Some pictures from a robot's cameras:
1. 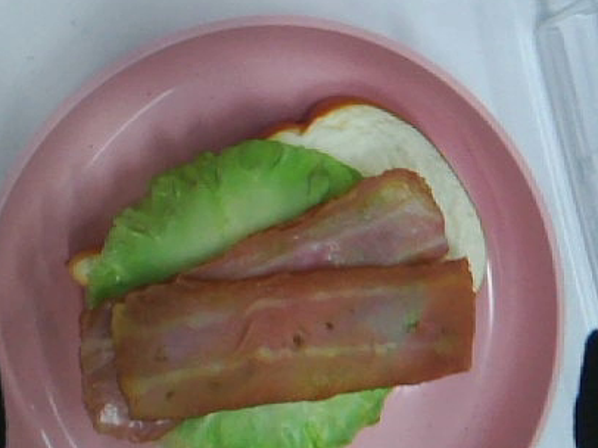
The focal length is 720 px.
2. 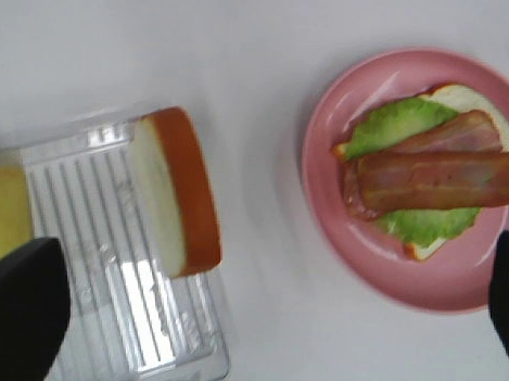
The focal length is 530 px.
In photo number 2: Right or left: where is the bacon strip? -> right
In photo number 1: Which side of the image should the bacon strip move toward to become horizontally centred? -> right
